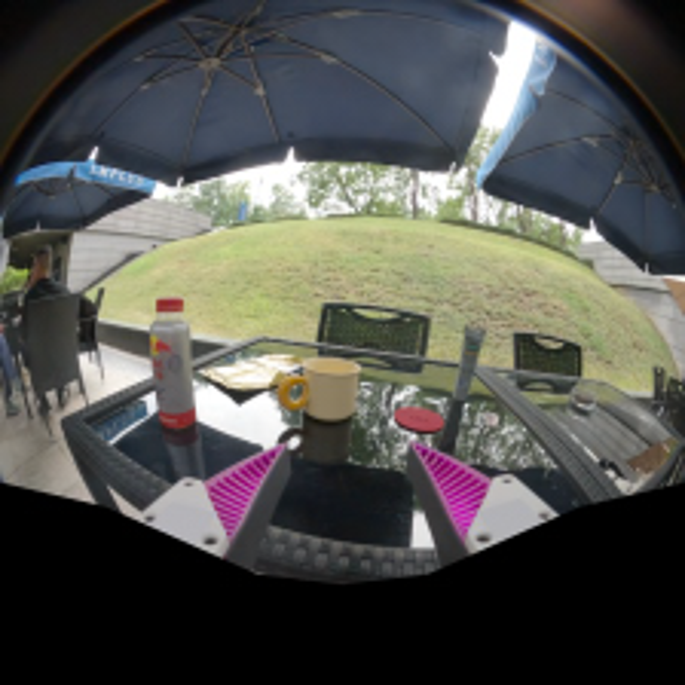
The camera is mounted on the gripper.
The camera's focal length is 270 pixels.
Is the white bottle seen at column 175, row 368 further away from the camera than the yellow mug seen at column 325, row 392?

Nope.

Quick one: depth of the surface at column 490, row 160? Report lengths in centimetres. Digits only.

120.1

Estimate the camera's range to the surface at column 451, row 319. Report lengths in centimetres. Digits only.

329.6

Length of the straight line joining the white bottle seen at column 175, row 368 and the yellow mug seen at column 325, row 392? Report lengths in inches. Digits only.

8.5

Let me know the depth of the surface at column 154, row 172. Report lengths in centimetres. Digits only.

155.3

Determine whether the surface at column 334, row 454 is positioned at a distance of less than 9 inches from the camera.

Nope.

